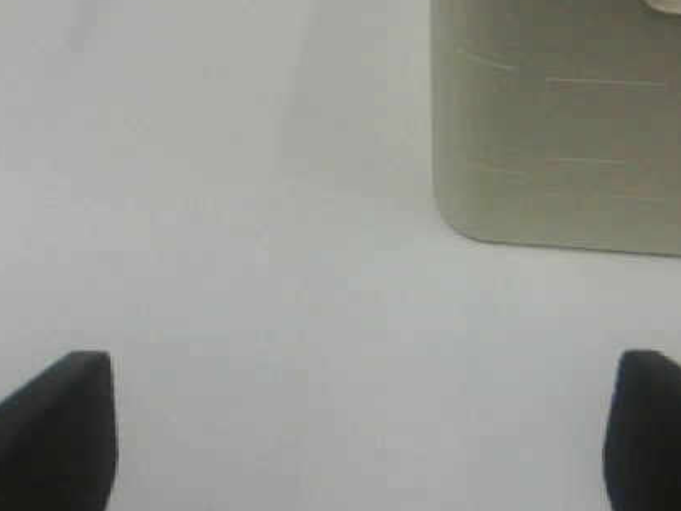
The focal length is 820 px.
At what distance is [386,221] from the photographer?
1.437ft

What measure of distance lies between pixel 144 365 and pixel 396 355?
0.387 feet

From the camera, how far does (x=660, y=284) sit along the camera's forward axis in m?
0.410

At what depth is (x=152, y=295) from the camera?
0.415 metres

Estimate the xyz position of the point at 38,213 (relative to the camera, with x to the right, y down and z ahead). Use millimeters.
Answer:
(-161, -23, 445)

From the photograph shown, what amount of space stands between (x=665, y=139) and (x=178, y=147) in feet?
0.863

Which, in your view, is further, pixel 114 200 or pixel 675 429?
pixel 114 200

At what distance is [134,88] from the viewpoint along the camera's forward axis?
1.636 ft

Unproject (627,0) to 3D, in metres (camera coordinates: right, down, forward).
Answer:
(0.099, -0.088, 0.279)

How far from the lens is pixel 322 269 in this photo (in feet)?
1.383

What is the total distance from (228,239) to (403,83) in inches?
5.98

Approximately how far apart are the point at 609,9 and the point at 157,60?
312 mm

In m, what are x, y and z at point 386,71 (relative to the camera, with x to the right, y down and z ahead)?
(0.029, -0.114, 0.504)

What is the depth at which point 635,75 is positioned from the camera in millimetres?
309

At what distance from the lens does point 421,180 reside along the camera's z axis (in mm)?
454

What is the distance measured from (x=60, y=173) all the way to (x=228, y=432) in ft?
0.606

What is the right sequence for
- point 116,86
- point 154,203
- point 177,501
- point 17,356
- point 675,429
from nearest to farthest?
point 675,429 → point 177,501 → point 17,356 → point 154,203 → point 116,86

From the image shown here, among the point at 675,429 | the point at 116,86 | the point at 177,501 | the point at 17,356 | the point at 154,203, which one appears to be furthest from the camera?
the point at 116,86

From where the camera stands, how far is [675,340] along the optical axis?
392 mm

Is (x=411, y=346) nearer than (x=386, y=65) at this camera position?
Yes

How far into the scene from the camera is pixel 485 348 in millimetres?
392

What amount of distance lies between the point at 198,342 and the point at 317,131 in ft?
0.483

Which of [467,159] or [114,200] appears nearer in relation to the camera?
[467,159]
